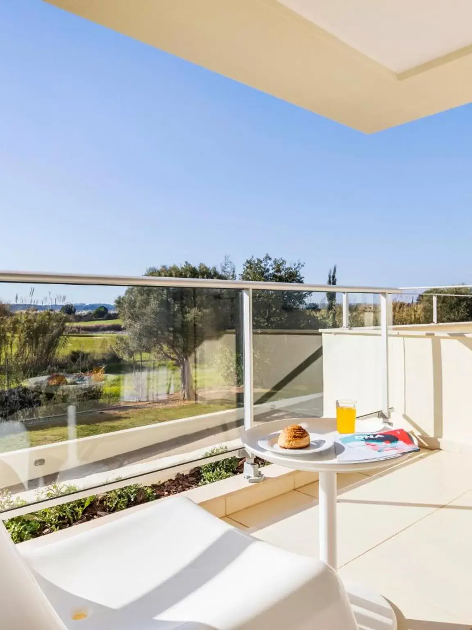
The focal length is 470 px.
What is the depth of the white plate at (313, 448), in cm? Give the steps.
Edges: (257, 442), (333, 445)
True size ≈ 22.8 cm
Size in the image = √((333 − 257)² + (445 − 442)²) = 76 px
Depth = focal length × true size / size in the image = 470 × 22.8 / 76 = 141.0 cm
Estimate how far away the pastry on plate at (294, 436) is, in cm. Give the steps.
Edges: (277, 439), (310, 439)
True size ≈ 9.4 cm
Size in the image = 310 − 277 = 33 px
Depth = focal length × true size / size in the image = 470 × 9.4 / 33 = 133.9 cm
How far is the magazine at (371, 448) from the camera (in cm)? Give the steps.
Edges: (336, 456), (418, 447)
True size ≈ 24.1 cm
Size in the image = √((418 − 336)² + (456 − 447)²) = 82 px
Depth = focal length × true size / size in the image = 470 × 24.1 / 82 = 138.1 cm
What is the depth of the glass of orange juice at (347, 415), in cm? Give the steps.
Edges: (346, 400), (346, 433)
True size ≈ 11.4 cm
Size in the image = 433 − 400 = 33 px
Depth = focal length × true size / size in the image = 470 × 11.4 / 33 = 162.4 cm
